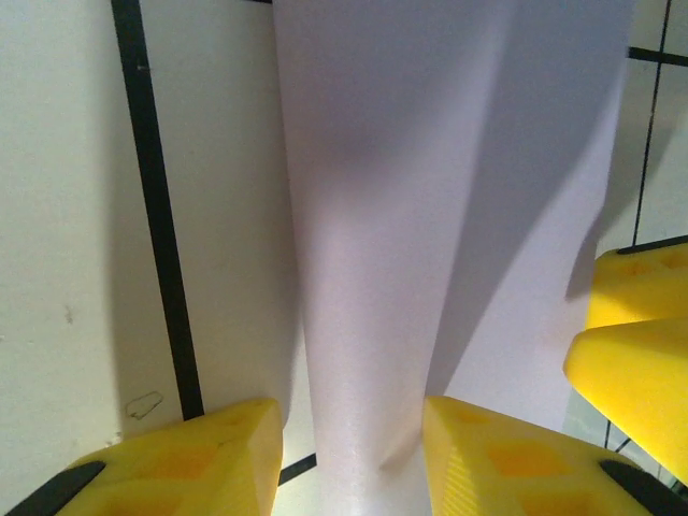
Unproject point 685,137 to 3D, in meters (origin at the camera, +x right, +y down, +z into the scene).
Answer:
(0.166, -0.060, 0.204)

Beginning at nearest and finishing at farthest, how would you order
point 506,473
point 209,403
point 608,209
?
point 506,473, point 209,403, point 608,209

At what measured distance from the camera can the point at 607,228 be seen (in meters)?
0.174

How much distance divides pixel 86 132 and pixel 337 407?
0.071 metres

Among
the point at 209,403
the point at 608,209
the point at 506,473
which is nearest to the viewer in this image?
the point at 506,473

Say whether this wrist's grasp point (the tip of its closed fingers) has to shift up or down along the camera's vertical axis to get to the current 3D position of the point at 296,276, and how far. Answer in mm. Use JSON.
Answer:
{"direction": "up", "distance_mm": 31}

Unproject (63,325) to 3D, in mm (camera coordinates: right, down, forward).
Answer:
(-43, 10, 66)

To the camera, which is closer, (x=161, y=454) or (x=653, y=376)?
(x=161, y=454)

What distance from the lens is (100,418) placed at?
0.235ft

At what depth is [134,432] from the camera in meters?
0.076

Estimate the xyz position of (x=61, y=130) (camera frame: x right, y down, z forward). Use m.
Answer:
(-0.041, -0.019, 0.061)

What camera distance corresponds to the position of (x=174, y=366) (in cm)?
7.8

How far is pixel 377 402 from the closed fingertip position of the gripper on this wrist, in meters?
0.008

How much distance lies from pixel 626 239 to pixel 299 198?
17.0cm

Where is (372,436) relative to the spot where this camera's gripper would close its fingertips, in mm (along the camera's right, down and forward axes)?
(6, 7, 5)

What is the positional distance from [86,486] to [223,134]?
0.189 feet

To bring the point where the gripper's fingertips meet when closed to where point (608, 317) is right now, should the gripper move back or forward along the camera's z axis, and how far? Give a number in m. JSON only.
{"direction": "forward", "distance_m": 0.037}

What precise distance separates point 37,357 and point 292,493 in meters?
0.065

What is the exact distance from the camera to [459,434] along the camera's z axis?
72 millimetres

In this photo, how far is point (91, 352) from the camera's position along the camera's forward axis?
69mm

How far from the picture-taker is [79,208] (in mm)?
64

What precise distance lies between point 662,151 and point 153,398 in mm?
225

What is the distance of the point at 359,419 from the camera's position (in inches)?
3.77

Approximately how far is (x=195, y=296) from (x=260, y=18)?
5.1 centimetres

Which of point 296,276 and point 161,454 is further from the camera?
point 296,276

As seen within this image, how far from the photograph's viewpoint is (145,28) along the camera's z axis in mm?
65

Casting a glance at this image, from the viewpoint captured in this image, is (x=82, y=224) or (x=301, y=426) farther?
(x=301, y=426)
